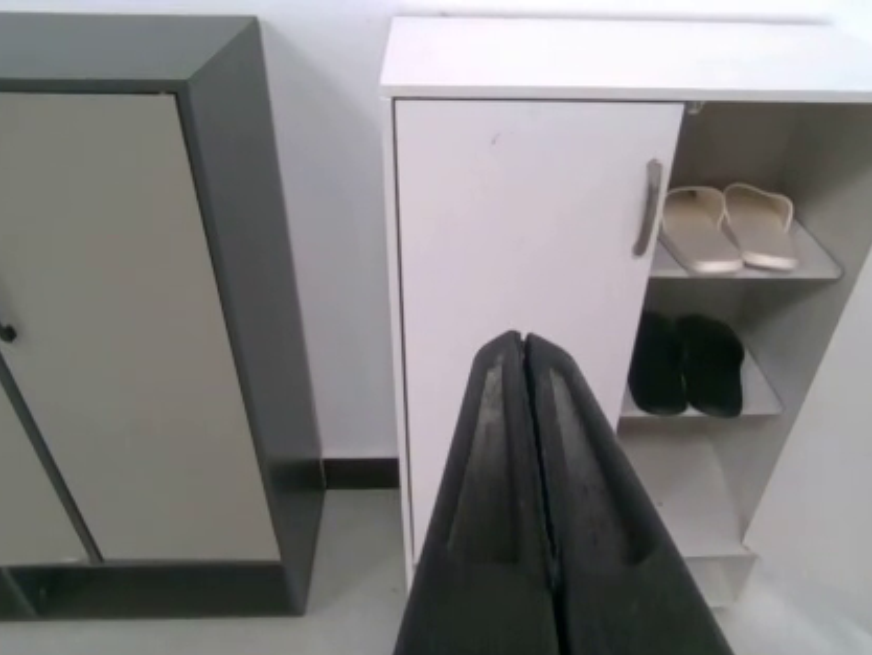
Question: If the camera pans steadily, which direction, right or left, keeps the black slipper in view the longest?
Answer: right

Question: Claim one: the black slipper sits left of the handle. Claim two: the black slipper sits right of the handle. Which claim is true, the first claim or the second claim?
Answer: the second claim

